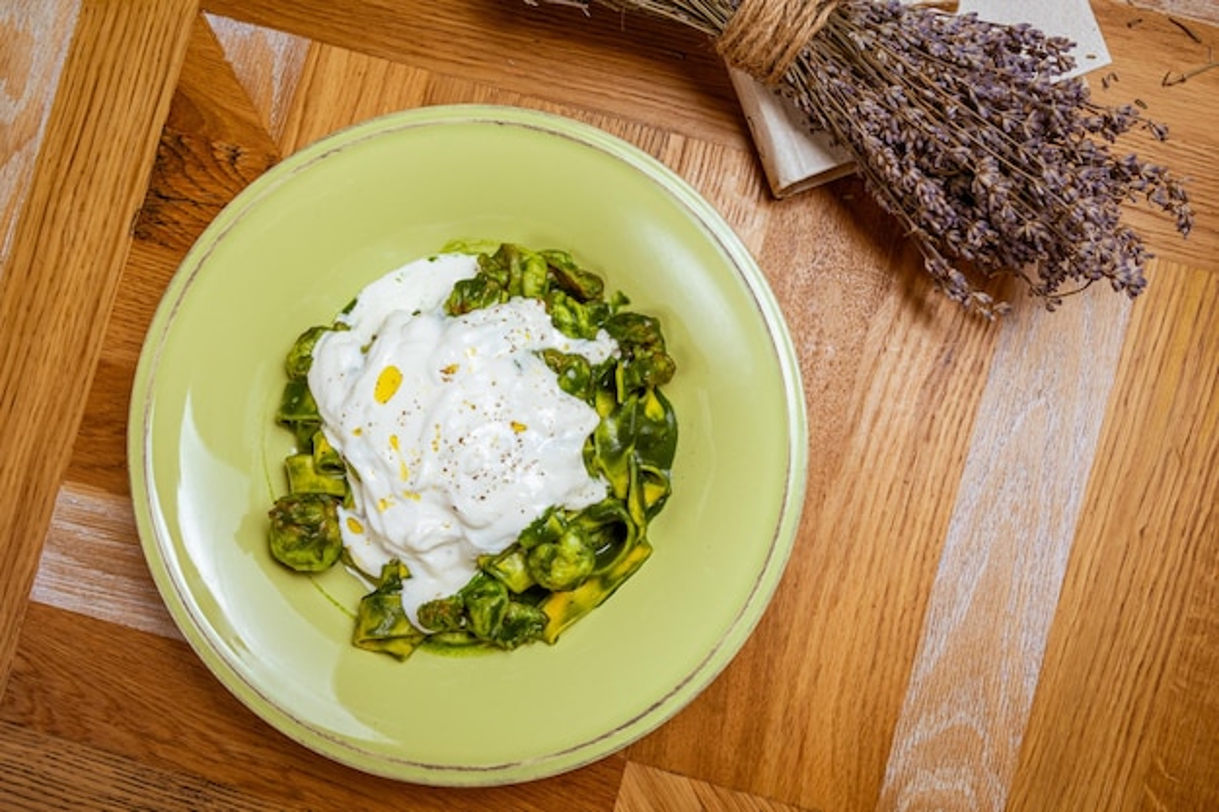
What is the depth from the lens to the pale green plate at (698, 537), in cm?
71.5
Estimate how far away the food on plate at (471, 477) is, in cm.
72.0
